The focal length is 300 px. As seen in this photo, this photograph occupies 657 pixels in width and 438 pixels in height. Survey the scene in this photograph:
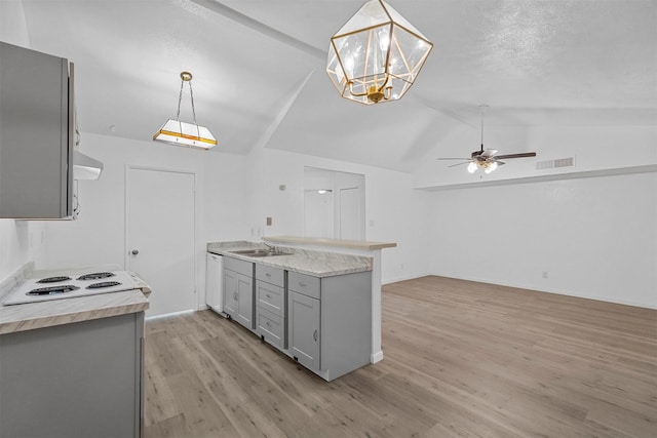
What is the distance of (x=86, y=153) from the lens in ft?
11.9

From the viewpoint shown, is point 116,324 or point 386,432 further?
point 386,432

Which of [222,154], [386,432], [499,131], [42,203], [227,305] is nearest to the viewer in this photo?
[42,203]

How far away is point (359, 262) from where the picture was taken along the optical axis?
2922 mm

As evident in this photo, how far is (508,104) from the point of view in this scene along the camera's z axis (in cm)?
407

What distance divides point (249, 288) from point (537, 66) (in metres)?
3.70

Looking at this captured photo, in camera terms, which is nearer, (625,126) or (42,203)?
(42,203)

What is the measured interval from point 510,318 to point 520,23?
3.62m

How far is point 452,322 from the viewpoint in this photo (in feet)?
13.0

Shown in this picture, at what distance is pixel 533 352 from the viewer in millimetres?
3072

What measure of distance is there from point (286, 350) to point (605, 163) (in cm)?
534

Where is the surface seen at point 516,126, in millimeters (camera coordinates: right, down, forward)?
(3472, -1703, 5441)

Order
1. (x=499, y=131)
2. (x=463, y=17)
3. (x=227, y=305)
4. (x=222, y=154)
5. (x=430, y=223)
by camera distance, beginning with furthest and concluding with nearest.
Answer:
(x=430, y=223)
(x=499, y=131)
(x=222, y=154)
(x=227, y=305)
(x=463, y=17)

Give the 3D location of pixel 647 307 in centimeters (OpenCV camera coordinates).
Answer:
(499, 138, 462)

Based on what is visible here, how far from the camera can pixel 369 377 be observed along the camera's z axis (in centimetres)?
257

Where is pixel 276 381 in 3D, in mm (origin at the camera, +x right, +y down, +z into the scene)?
(-441, 1380, 2512)

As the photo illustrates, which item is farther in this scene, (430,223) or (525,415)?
(430,223)

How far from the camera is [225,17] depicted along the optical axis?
2.46 meters

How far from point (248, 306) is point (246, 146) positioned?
253 cm

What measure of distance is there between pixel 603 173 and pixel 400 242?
3.63m

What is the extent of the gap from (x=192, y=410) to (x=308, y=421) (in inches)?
33.8

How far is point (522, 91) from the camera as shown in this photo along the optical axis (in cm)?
350

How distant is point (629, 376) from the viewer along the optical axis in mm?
2570
